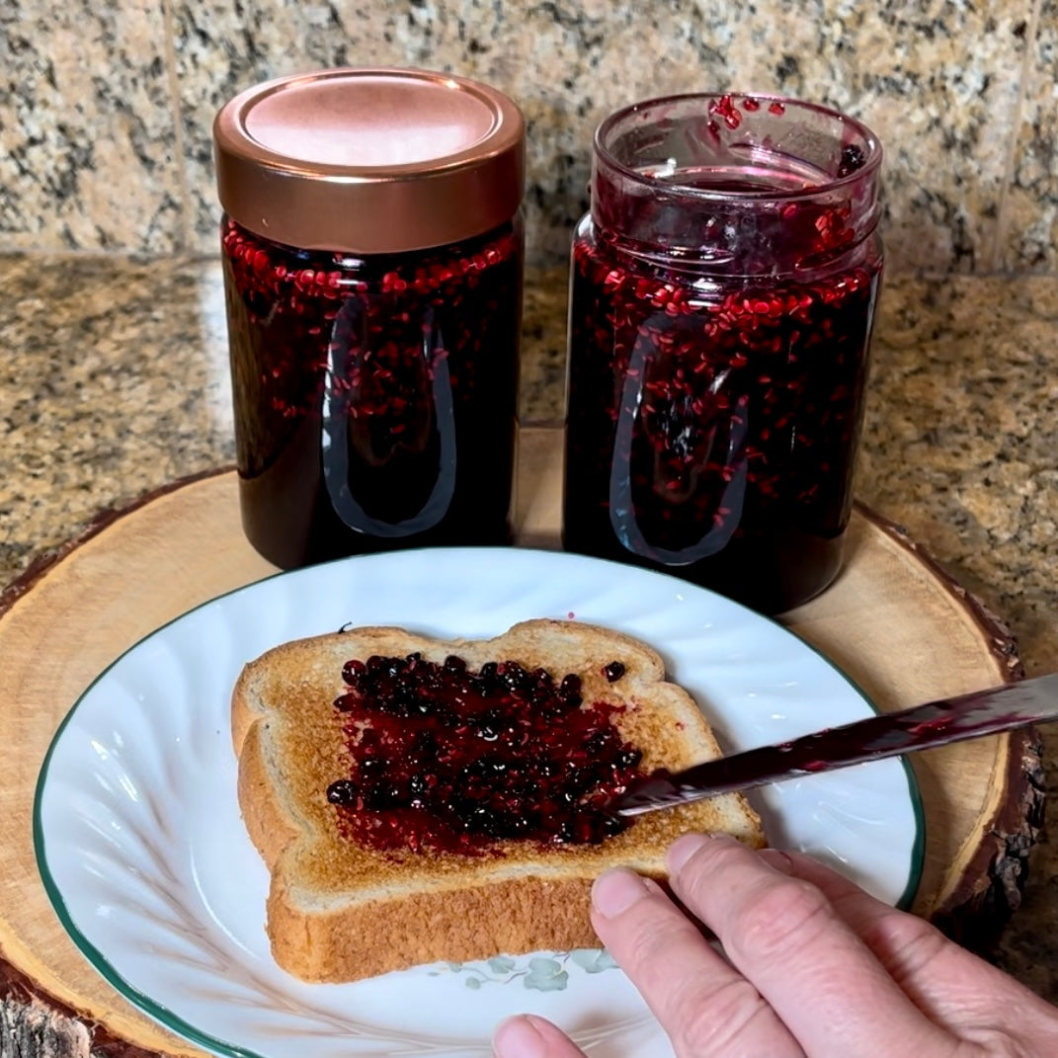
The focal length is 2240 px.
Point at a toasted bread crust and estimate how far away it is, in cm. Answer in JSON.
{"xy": [444, 891], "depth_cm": 52.3}
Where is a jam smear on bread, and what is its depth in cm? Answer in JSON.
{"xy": [475, 757], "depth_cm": 56.0}
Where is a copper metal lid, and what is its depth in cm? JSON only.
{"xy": [370, 159], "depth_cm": 58.8}
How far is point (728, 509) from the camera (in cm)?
60.6
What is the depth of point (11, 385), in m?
0.771
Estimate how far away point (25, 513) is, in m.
0.702
